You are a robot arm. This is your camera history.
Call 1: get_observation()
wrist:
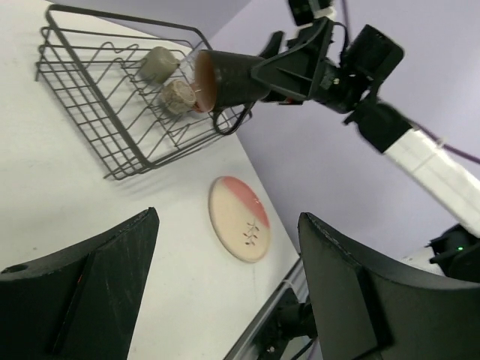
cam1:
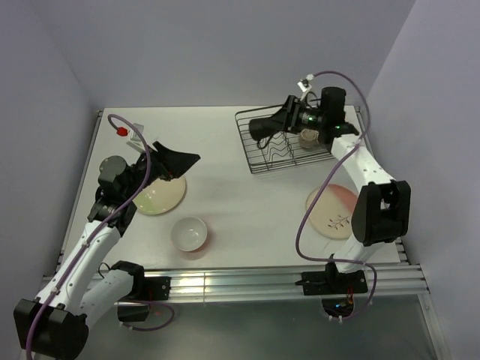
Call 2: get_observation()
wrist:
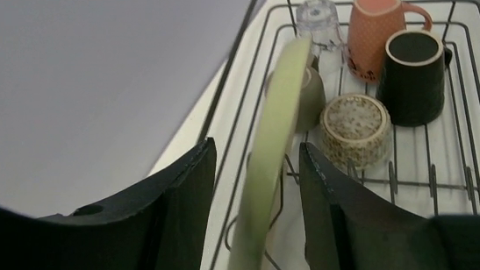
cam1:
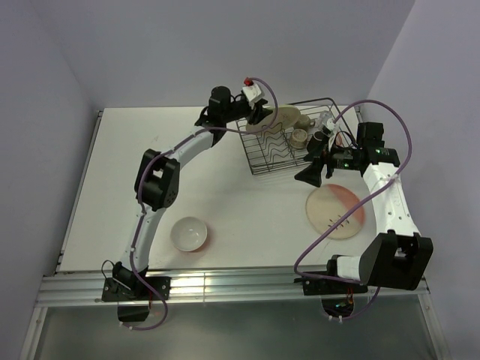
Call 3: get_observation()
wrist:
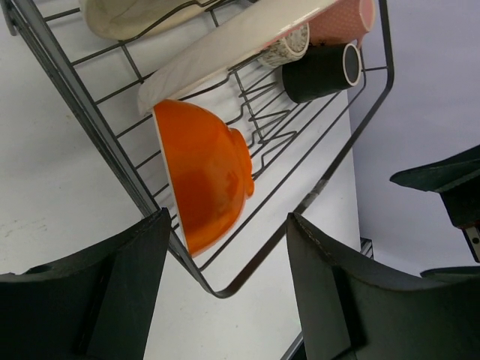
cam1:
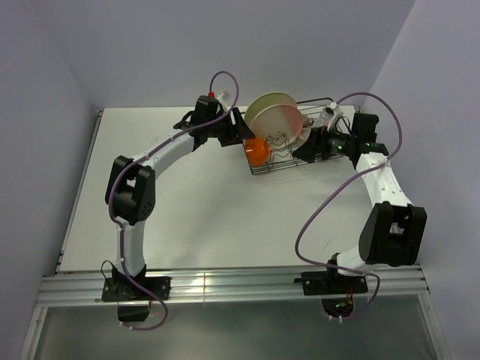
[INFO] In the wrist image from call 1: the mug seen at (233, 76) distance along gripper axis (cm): 21.3
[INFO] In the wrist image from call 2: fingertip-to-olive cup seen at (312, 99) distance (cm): 20.6
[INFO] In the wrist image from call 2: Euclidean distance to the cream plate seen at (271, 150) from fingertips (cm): 0.7
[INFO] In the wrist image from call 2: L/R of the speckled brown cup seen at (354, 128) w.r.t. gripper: right
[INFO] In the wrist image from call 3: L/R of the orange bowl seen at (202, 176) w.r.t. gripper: left
